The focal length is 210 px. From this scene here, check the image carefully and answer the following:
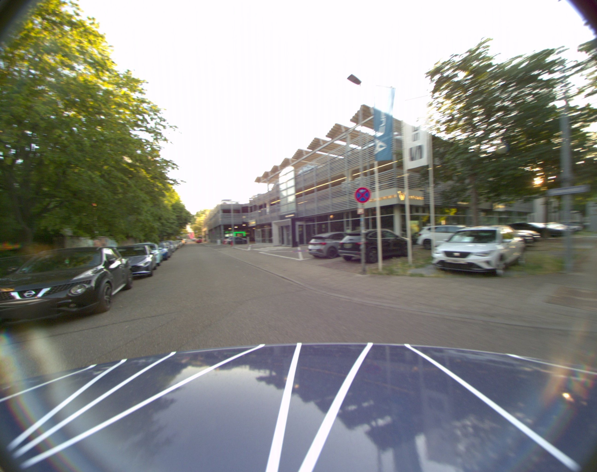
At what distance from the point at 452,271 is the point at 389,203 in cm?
782

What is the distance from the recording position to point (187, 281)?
860 cm

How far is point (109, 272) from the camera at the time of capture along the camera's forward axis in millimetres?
5562

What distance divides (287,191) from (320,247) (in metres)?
14.1

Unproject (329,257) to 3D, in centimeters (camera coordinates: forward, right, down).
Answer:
(1254, 180, 112)

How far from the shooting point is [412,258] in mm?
11272

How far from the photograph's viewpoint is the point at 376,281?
6.93m

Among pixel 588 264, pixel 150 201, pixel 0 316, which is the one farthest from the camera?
pixel 150 201

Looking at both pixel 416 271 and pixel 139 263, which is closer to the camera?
pixel 416 271

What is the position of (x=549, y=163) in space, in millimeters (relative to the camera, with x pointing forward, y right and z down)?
(7258, 8654, -2578)

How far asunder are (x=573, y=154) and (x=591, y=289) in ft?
17.8

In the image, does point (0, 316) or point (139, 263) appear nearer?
point (0, 316)

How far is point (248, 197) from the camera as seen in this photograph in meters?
36.1

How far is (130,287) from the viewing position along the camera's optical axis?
749cm

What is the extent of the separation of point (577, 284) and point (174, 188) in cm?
1732

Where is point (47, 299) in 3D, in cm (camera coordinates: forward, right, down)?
(397, -478, 116)

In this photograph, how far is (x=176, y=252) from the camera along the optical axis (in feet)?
89.2

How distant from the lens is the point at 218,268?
1175 centimetres

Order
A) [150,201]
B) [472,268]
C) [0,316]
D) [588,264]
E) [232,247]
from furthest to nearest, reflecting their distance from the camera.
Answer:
1. [232,247]
2. [150,201]
3. [588,264]
4. [472,268]
5. [0,316]

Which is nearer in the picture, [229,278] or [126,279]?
[126,279]

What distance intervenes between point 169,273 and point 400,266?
11135 mm

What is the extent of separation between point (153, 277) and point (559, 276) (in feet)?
51.0

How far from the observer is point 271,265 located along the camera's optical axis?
12191 mm
